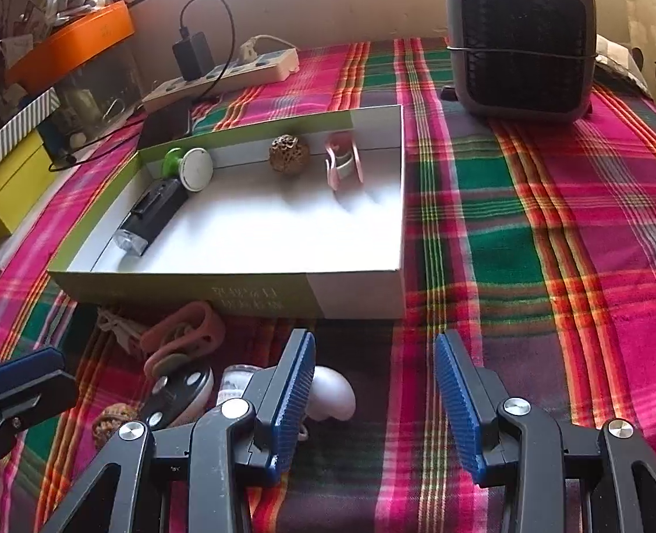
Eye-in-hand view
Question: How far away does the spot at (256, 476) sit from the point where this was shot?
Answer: 7.1 cm.

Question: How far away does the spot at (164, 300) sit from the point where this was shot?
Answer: 18.3 cm.

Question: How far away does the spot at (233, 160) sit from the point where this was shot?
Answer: 28.1 cm.

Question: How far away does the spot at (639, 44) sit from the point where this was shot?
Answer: 26.8 cm.

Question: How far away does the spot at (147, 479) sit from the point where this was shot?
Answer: 6.3 cm.

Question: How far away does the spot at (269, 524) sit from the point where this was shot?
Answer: 11.1 cm.

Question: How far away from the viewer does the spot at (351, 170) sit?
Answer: 23.3 cm.

